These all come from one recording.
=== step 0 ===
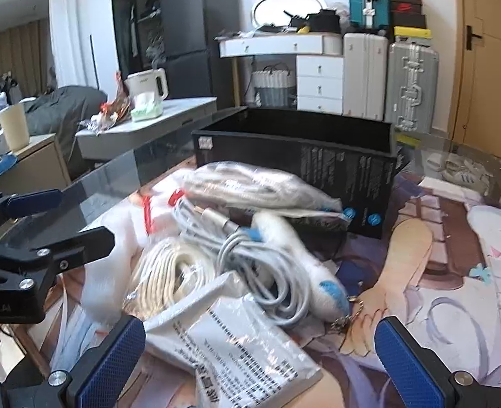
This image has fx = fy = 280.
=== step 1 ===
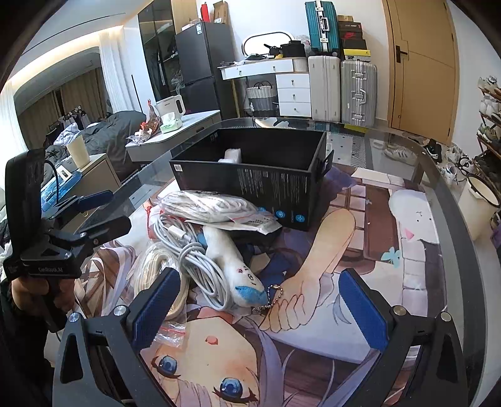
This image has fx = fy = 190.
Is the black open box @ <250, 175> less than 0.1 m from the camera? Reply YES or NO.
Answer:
NO
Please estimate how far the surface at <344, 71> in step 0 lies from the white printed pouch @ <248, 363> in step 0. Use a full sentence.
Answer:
The real-world distance between the surface at <344, 71> in step 0 and the white printed pouch @ <248, 363> in step 0 is approximately 1.986 m.
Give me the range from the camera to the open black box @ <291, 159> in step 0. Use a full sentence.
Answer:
Relative to the camera, the open black box @ <291, 159> in step 0 sits at a depth of 0.220 m.
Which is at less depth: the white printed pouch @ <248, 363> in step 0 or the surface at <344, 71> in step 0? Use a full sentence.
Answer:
Between the white printed pouch @ <248, 363> in step 0 and the surface at <344, 71> in step 0, the one more in the foreground is the white printed pouch @ <248, 363> in step 0.
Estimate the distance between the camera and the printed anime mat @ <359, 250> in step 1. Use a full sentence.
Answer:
The depth of the printed anime mat @ <359, 250> in step 1 is 0.178 m.
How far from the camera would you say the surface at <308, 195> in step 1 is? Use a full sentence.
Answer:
The surface at <308, 195> in step 1 is at a depth of 0.173 m.
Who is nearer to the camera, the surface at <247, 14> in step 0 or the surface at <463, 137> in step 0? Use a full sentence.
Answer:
Of the surface at <247, 14> in step 0 and the surface at <463, 137> in step 0, the shallower in depth is the surface at <463, 137> in step 0.
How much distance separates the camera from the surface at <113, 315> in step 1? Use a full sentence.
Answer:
From where the picture was taken, the surface at <113, 315> in step 1 is about 0.055 m away.
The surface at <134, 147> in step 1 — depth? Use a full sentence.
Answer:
The distance from the camera to the surface at <134, 147> in step 1 is 1.075 m.
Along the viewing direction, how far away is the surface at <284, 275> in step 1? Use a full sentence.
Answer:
In camera coordinates, the surface at <284, 275> in step 1 has a depth of 0.171 m.
